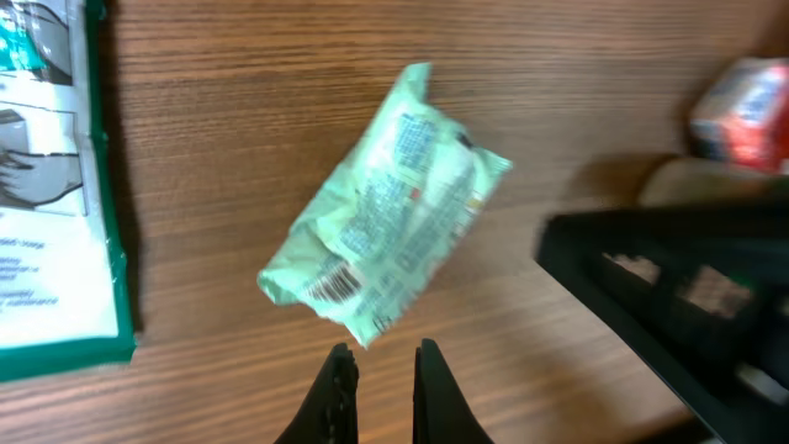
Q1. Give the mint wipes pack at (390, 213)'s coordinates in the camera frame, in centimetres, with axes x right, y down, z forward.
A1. (-0.3, -0.4, 17.8)

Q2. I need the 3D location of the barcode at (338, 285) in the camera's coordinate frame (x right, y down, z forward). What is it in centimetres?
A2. (-2.5, 2.7, 17.6)

